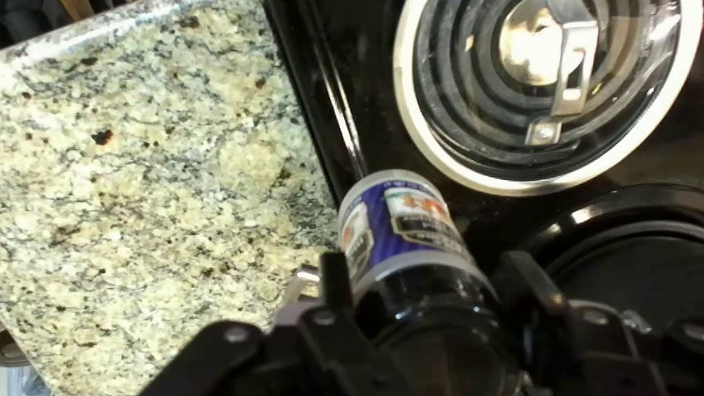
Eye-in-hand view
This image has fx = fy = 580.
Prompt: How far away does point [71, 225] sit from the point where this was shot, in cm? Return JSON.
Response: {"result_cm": 41.8}

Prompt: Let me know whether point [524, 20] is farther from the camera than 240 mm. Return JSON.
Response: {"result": true}

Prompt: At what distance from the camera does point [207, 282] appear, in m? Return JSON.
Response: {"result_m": 0.449}

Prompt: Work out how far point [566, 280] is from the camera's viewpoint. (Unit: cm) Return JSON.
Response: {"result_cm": 40.3}

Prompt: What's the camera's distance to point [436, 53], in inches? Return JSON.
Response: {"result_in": 13.5}

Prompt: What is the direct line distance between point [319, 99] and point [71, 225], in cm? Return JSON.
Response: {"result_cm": 21.4}

